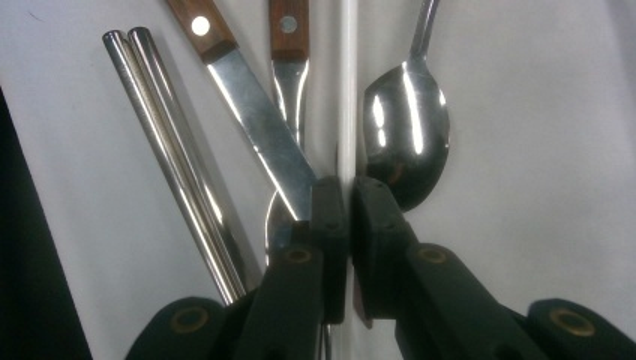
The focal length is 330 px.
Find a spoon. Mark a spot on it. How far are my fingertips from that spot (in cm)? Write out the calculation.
Where the fingertips would meet: pixel (343, 199), depth ≈ 11.2 cm
Spoon: pixel (405, 116), depth ≈ 11.0 cm
Forward = object depth − fingertip depth = 11.0 − 11.2 = -0.2 cm
Right of the fingertips ≈ 2.1 cm
Down from the fingertips ≈ -2.8 cm
Distance = √(forward² + right² + down²) = √((-0.2)² + 2.1² + (-2.8)²) = 3.5 cm
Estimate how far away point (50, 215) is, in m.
0.117
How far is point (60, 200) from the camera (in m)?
0.117
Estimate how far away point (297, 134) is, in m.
0.113
